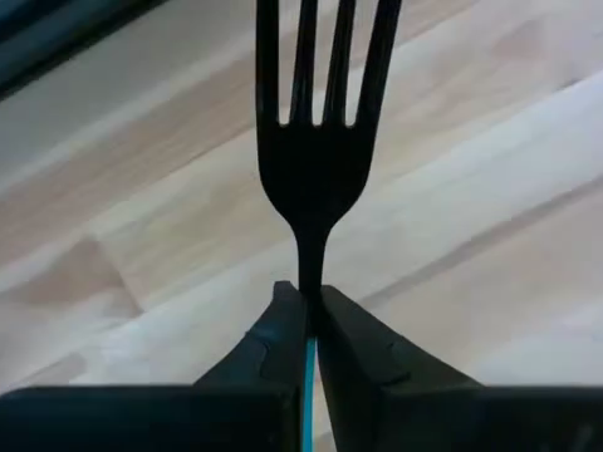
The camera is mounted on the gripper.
> Find the distance between the spot at pixel (406, 214) and the camera.
165 millimeters
> Find the distance between the spot at pixel (138, 254) and the camera.
157 millimeters
> Find the distance between the spot at pixel (583, 37) and the camera.
158 millimeters
> Find the distance between the spot at pixel (553, 239) and the camera.
174 millimeters
> Find the distance between the spot at pixel (385, 265) and the camera.
169 millimeters
> Find the distance between the spot at pixel (308, 62) and the camera.
96 millimeters
> I'd like the distance from the camera to the spot at pixel (597, 132).
166 millimeters
> Calculate the distance from the spot at pixel (385, 265) to the spot at pixel (553, 239).
71 millimeters
